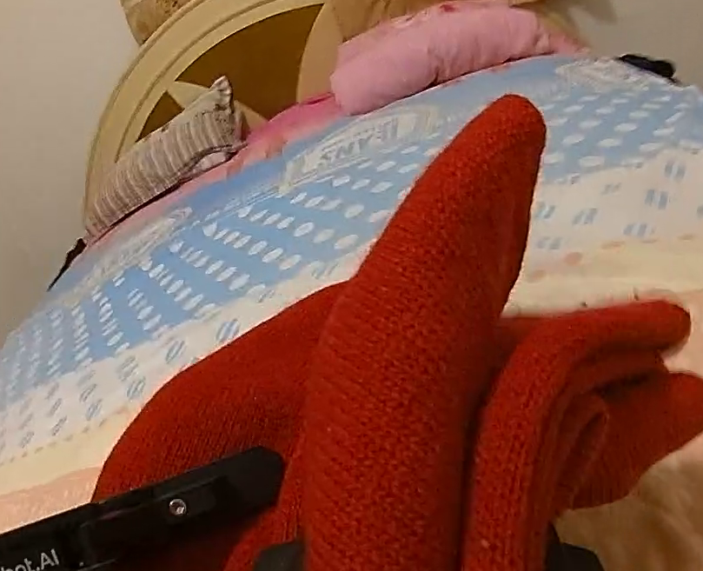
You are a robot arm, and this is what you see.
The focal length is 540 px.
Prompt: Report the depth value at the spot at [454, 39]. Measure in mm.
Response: ~1164 millimeters

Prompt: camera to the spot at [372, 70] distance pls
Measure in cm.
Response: ~122.6 centimeters

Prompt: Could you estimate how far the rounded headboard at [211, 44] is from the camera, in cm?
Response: ~161.1 centimeters

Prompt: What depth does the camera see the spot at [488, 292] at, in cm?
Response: ~9.7 centimeters

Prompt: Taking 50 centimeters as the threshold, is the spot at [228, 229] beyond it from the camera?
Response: yes

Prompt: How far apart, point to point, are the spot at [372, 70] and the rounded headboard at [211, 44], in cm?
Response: ~69.9 centimeters

